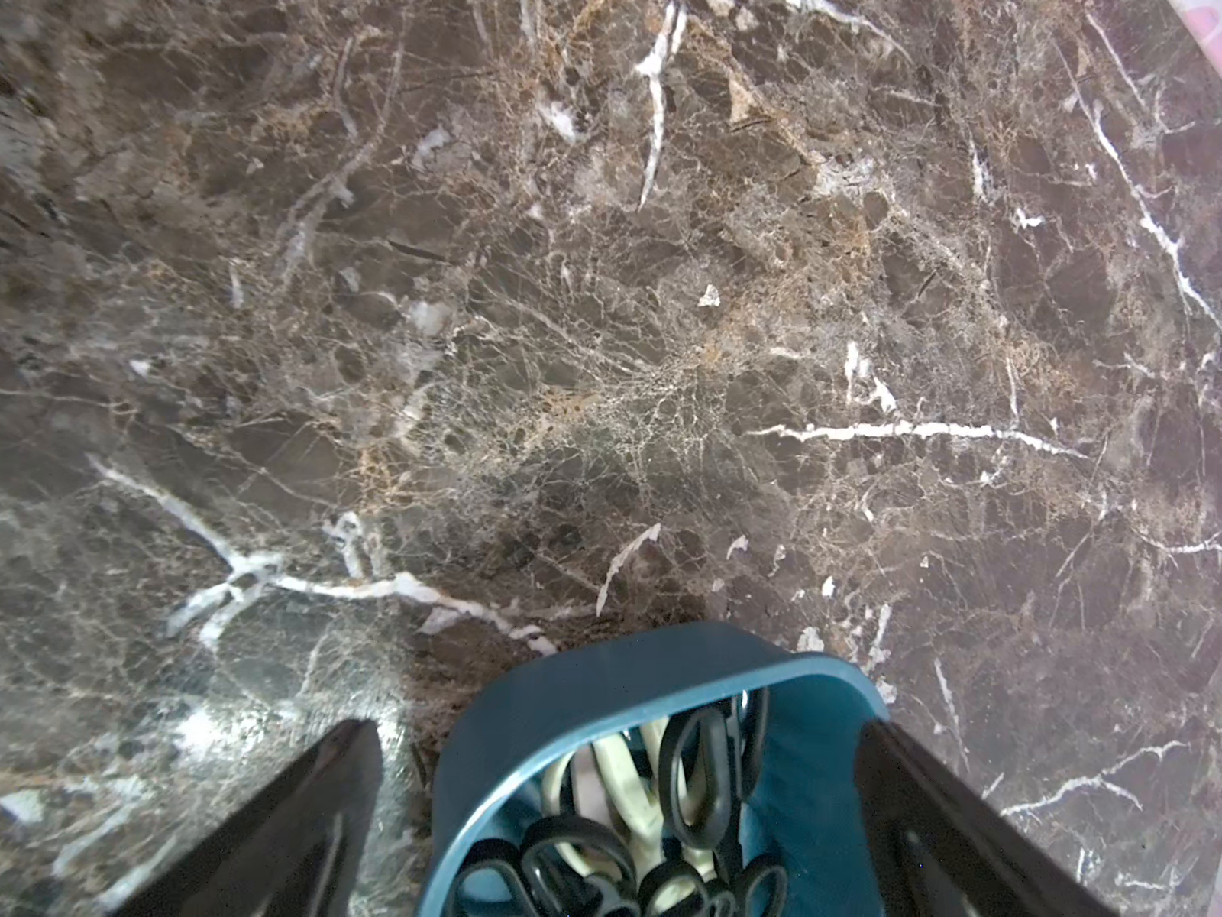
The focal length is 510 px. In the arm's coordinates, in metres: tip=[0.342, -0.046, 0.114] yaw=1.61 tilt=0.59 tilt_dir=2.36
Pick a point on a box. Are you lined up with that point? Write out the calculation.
Box: pixel (613, 673)
Going straight down, the gripper lands at: (493, 584)
Error right in the picture ≈ 0.028 m
Error up in the picture ≈ -0.019 m
Picture right, in the arm's axes = (cos(yaw), sin(yaw)) = (cos(1.61), sin(1.61)) = (-0.039, 0.999)
Picture up, in the arm's axes = (-sin(yaw), cos(yaw)) = (-0.999, -0.039)
Move = error right * picture right + error up * picture up = 0.028 * (-0.039, 0.999) + (-0.019) * (-0.999, -0.039) = (0.018, 0.029) m
Target = tip + move = (0.342, -0.046) + (0.018, 0.029) = (0.360, -0.017) m
Distance to move = sqrt(0.018^2 + 0.029^2) = 0.034 m
Lined up (within 0.02 m)? 0.034 >= 0.02, so no
